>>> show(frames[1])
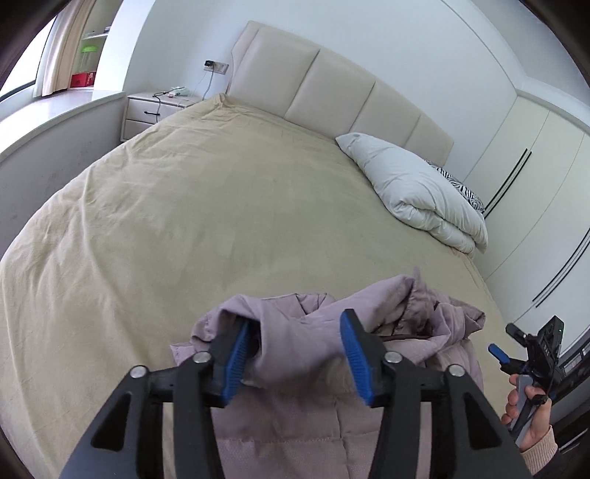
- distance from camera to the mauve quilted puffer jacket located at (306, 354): 4.4 inches
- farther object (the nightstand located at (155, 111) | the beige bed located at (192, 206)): the nightstand
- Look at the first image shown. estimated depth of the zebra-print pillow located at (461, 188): 43.5 inches
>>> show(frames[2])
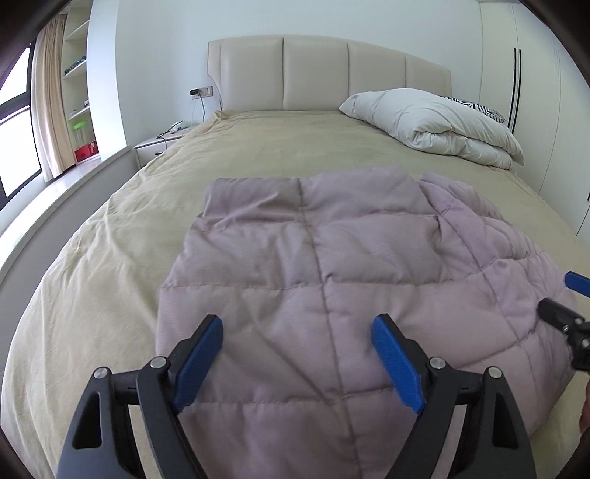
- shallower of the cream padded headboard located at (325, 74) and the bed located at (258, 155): the bed
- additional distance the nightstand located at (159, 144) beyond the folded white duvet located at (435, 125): 23.2 inches
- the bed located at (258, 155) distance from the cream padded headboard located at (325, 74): 45.9 inches
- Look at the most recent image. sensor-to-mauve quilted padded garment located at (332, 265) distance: 6.2 inches
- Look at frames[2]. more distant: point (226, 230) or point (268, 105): point (268, 105)
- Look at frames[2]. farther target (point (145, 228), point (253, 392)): point (145, 228)
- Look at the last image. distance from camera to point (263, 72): 45.2 inches
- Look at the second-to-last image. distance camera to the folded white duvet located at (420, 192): 31.3 inches
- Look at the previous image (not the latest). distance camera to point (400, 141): 56.9 inches
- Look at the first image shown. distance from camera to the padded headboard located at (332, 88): 47.1 inches
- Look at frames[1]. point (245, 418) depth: 6.4 inches
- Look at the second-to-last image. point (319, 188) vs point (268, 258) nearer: point (268, 258)
